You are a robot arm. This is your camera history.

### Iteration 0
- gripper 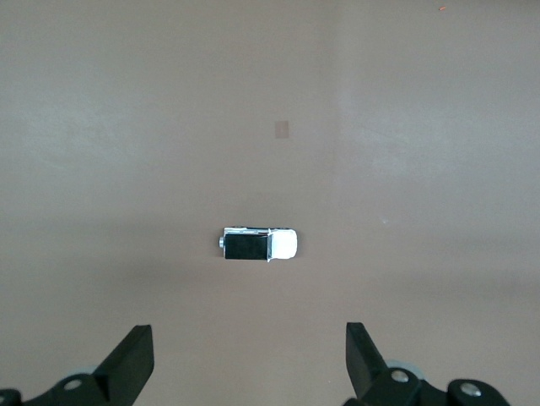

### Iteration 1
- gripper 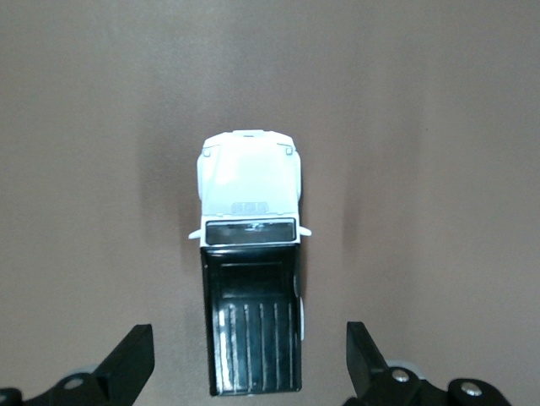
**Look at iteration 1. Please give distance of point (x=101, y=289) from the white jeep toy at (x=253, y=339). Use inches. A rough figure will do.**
4 inches

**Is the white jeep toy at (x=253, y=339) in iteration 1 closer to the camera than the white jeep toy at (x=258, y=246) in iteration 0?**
yep

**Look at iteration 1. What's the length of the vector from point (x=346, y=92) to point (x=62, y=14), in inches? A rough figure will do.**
6 inches

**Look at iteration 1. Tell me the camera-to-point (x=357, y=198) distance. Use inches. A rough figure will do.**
7 inches

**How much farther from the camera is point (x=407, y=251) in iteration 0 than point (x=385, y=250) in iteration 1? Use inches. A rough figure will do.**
16 inches

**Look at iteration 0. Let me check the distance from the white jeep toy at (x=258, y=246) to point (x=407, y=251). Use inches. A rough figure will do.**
11 inches

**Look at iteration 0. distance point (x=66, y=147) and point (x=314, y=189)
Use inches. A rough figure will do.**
17 inches

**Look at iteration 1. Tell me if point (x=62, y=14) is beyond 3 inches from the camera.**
yep

